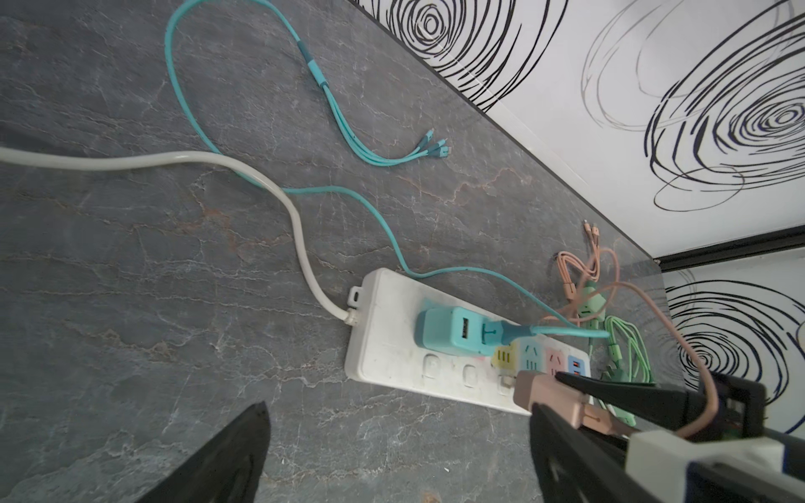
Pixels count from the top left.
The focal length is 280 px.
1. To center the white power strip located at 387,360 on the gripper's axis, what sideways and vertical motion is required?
Shift 0.9 centimetres to the left and 6.8 centimetres down.
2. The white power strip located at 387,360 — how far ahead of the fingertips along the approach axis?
8.6 centimetres more.
